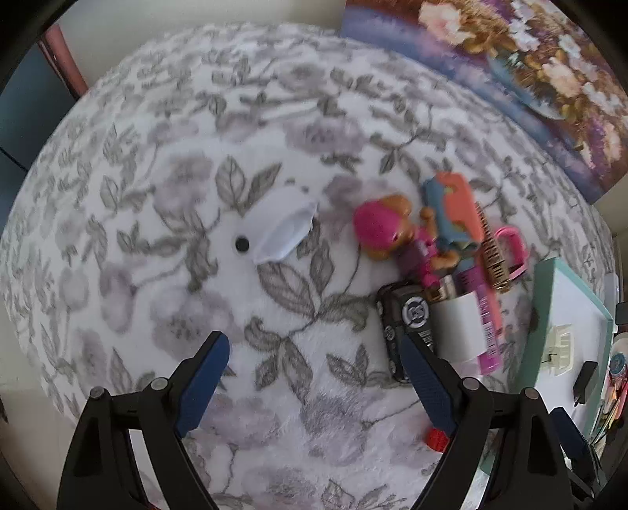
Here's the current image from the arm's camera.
width of the white cap at (278, 222) (cm)?
Answer: ~5.1 centimeters.
Give me the range from the camera to the flowered cloth at (121, 264). (in cm)
Answer: ~16.2 centimeters.
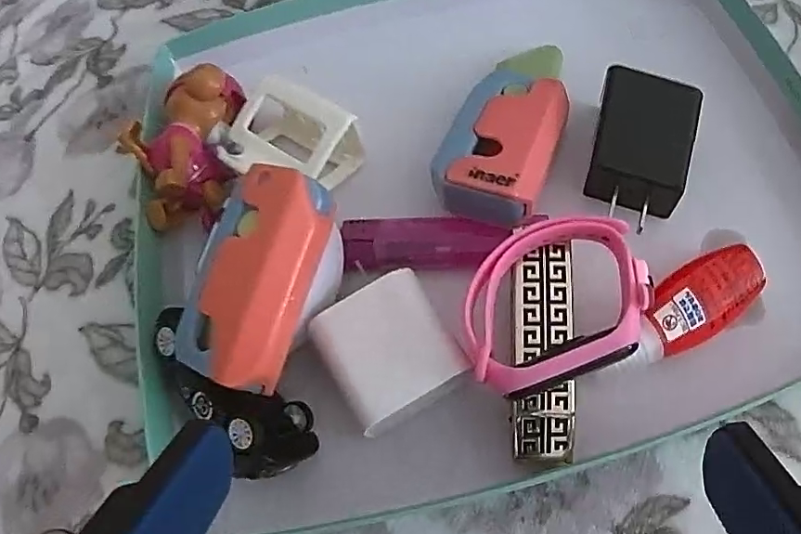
width of the white charger at (382, 342) (cm)?
Answer: ~3.9 centimeters.
Give me the range from the camera to the black charger at (650, 115). (in cm)
Answer: ~21.2 centimeters.
